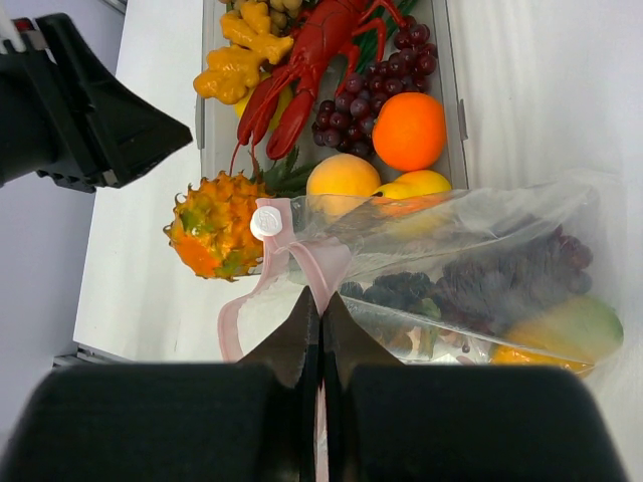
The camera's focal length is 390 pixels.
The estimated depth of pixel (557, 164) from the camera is 37.0cm.
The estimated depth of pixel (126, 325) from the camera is 66.1cm.
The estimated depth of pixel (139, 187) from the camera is 68.8cm.
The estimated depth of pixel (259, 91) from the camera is 46.3cm.
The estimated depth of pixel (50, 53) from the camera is 22.2cm.
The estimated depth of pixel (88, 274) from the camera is 73.4cm.
